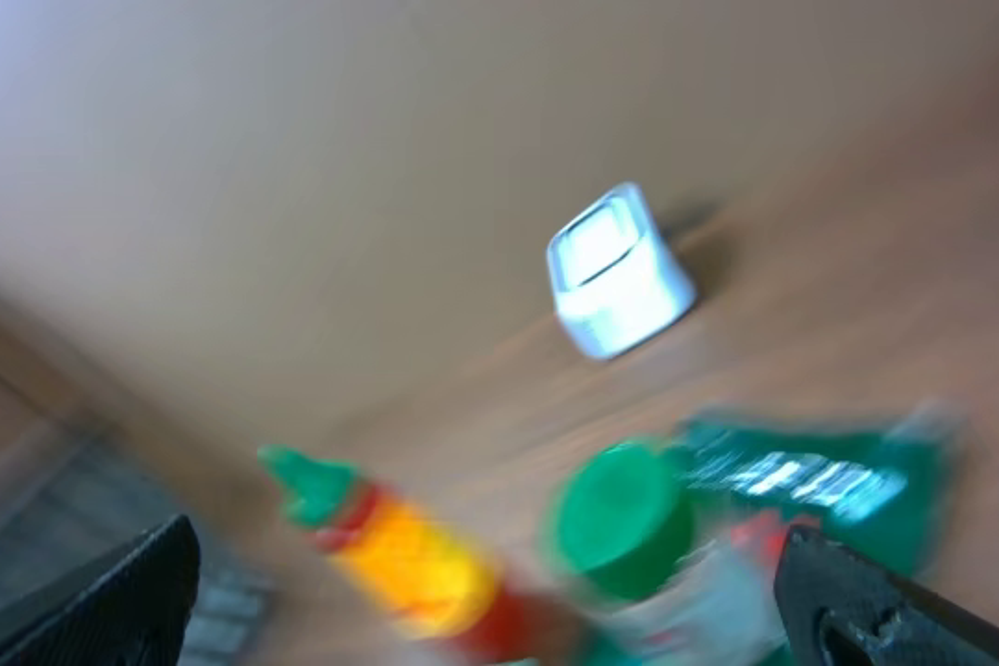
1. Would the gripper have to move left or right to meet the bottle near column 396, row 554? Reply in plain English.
The bottle near column 396, row 554? left.
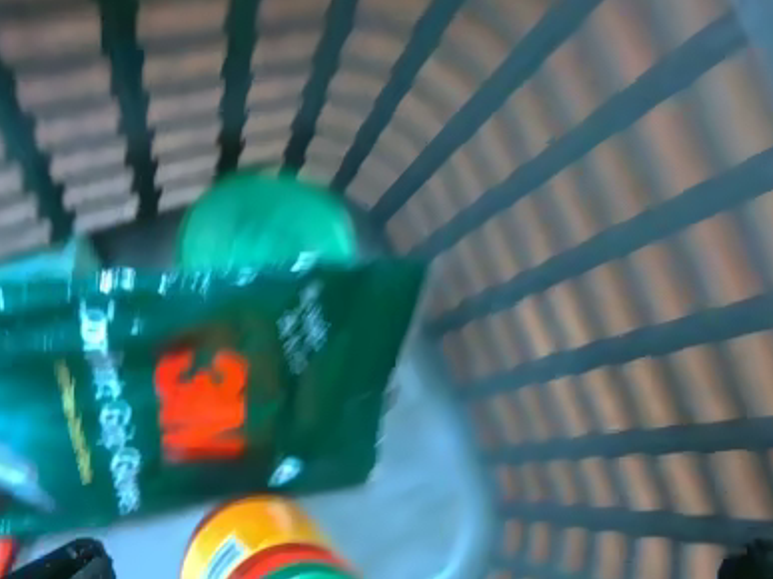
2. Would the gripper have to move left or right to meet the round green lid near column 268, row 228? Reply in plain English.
The round green lid near column 268, row 228? left.
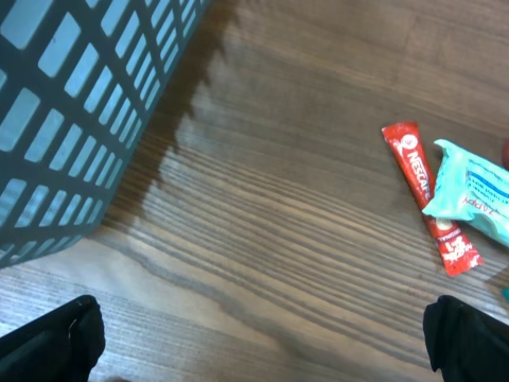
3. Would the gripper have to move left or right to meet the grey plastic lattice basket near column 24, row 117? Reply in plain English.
The grey plastic lattice basket near column 24, row 117? left.
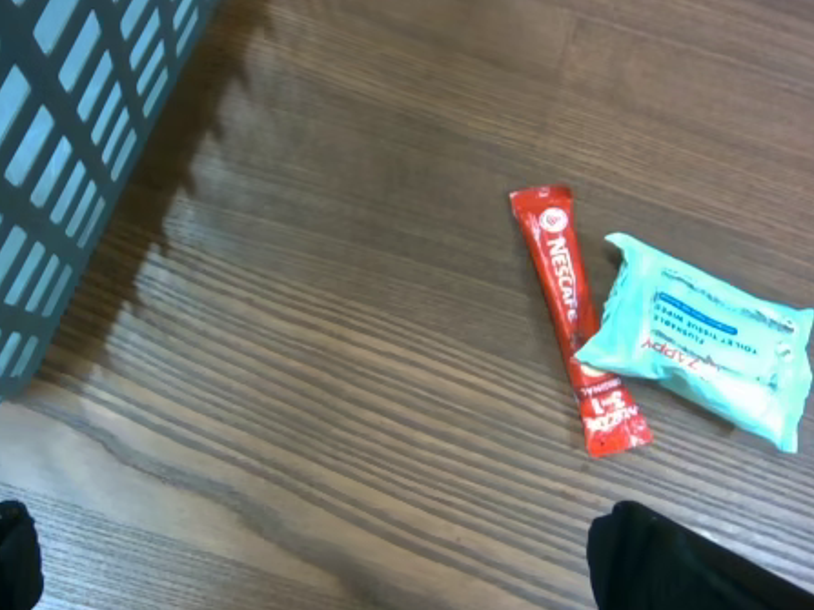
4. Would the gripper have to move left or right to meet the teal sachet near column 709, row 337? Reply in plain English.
The teal sachet near column 709, row 337? right.
